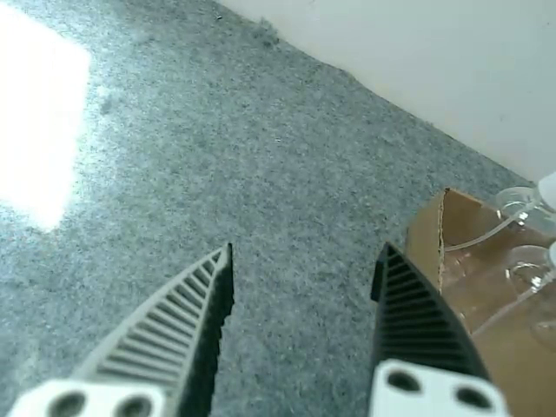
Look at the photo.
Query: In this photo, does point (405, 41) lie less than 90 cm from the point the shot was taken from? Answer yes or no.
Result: Yes
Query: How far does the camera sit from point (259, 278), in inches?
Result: Point (259, 278) sits about 11.4 in away.
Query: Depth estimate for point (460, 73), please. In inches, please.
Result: Maybe 18.9 in.
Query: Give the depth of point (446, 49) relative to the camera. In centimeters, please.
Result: Estimated at 46.9 cm.
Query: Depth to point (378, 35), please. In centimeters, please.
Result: The camera is 49.2 cm from point (378, 35).
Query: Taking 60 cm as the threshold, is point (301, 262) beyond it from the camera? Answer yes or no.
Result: No
